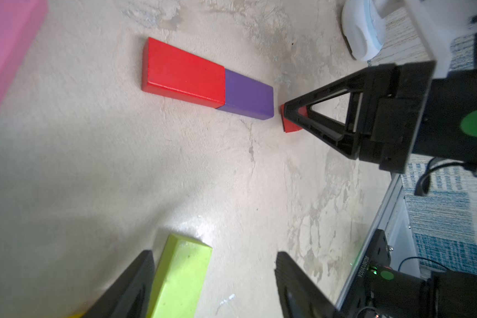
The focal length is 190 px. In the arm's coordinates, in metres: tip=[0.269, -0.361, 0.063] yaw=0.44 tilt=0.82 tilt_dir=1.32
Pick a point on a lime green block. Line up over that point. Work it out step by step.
Lime green block: at (185, 258)
Where the gripper would land: (189, 244)
Error right in the image ≈ -0.003 m
Error up in the image ≈ -0.008 m
Image right, in the arm's axes = (cos(yaw), sin(yaw)) = (cos(0.44), sin(0.44)) = (0.905, 0.426)
Image up, in the arm's axes = (-sin(yaw), cos(yaw)) = (-0.426, 0.905)
Move = error right × image right + error up × image up = -0.003 × (0.905, 0.426) + (-0.008) × (-0.426, 0.905) = (0.001, -0.009) m
New position = tip + move = (0.269, -0.361) + (0.001, -0.009) = (0.270, -0.370) m
Distance to move = √(0.001² + (-0.009)²) = 0.009 m
Already lined up (within 0.02 m)? 0.009 < 0.02, so yes
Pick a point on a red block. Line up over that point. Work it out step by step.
Red block: at (182, 76)
Where the gripper would land: (189, 244)
Error right in the image ≈ -0.010 m
Error up in the image ≈ 0.103 m
Image right, in the arm's axes = (cos(yaw), sin(yaw)) = (cos(0.44), sin(0.44)) = (0.905, 0.426)
Image up, in the arm's axes = (-sin(yaw), cos(yaw)) = (-0.426, 0.905)
Move = error right × image right + error up × image up = -0.010 × (0.905, 0.426) + 0.103 × (-0.426, 0.905) = (-0.053, 0.089) m
New position = tip + move = (0.269, -0.361) + (-0.053, 0.089) = (0.216, -0.272) m
Distance to move = √((-0.053)² + 0.089²) = 0.104 m
Already lined up (within 0.02 m)? 0.104 ≥ 0.02, so no
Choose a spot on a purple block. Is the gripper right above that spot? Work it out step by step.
Purple block: at (248, 95)
Where the gripper would land: (189, 244)
Error right in the image ≈ 0.053 m
Error up in the image ≈ 0.108 m
Image right, in the arm's axes = (cos(yaw), sin(yaw)) = (cos(0.44), sin(0.44)) = (0.905, 0.426)
Image up, in the arm's axes = (-sin(yaw), cos(yaw)) = (-0.426, 0.905)
Move = error right × image right + error up × image up = 0.053 × (0.905, 0.426) + 0.108 × (-0.426, 0.905) = (0.002, 0.120) m
New position = tip + move = (0.269, -0.361) + (0.002, 0.120) = (0.271, -0.241) m
Distance to move = √(0.002² + 0.120²) = 0.120 m
Lined up (within 0.02 m)? 0.120 ≥ 0.02, so no
